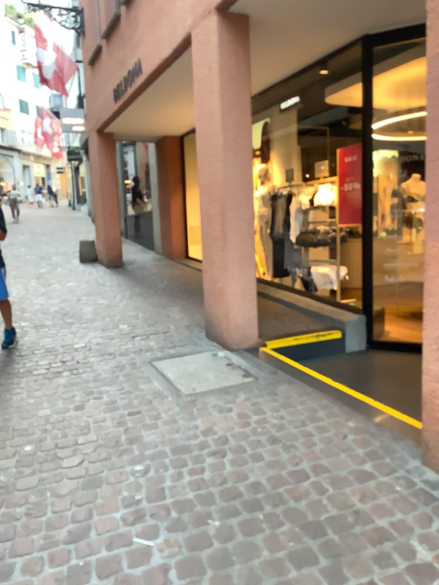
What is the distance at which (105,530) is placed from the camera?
184 cm

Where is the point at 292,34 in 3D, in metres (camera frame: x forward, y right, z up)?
(4.07, 0.63, 2.14)

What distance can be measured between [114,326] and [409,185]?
3004mm

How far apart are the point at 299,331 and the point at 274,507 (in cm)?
271

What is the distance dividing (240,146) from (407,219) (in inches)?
66.0

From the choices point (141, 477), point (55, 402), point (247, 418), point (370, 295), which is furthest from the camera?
point (370, 295)

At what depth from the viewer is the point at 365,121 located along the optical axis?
14.3 ft

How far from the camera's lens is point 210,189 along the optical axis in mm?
3832

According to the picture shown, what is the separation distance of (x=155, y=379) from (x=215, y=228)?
4.20ft

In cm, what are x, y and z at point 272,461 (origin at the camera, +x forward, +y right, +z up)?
(226, 25, -83)

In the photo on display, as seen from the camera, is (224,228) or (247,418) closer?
(247,418)

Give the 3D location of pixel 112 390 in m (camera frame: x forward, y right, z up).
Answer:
(3.17, -0.70, -0.69)

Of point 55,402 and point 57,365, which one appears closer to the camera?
point 55,402

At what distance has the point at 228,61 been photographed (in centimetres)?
371

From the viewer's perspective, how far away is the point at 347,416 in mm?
2678

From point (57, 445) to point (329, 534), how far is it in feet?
4.71

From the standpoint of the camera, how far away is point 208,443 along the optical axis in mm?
2459

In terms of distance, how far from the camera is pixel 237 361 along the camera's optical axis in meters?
3.72

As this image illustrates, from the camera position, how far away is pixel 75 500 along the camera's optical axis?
202cm

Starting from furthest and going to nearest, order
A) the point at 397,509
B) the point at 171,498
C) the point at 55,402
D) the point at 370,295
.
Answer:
1. the point at 370,295
2. the point at 55,402
3. the point at 171,498
4. the point at 397,509

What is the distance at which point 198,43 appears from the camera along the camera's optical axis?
395 cm

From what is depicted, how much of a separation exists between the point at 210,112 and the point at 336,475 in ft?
9.49

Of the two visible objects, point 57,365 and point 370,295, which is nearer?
point 57,365
